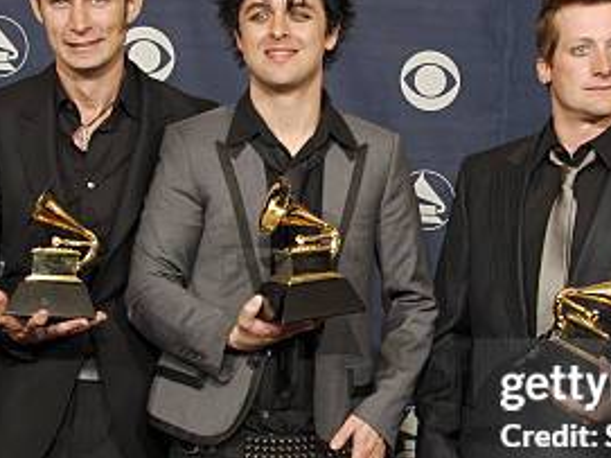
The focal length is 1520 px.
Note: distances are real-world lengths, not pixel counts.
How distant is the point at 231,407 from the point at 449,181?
1320mm

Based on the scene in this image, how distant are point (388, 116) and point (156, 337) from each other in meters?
1.29

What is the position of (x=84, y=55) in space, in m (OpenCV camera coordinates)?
(-0.43, -0.34, 2.97)

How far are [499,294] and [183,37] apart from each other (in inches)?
53.6

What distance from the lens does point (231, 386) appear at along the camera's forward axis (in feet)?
9.32

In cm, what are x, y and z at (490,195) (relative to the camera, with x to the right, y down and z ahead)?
(37, -7, 299)

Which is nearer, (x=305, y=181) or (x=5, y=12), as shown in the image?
(x=305, y=181)

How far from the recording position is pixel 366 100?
12.9 feet

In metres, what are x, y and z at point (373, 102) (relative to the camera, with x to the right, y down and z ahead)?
(0.18, -0.33, 3.94)

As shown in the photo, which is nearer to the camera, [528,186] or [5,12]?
[528,186]

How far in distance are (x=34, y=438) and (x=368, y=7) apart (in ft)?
5.08

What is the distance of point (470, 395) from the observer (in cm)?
297

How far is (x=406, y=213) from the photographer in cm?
298

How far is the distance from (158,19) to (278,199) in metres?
1.30

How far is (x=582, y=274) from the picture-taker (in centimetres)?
284

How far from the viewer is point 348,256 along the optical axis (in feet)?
9.55

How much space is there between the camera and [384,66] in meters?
3.94

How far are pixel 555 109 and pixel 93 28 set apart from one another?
36.3 inches

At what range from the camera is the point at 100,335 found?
296cm

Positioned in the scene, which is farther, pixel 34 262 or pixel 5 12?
pixel 5 12

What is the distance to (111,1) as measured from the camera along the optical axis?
118 inches
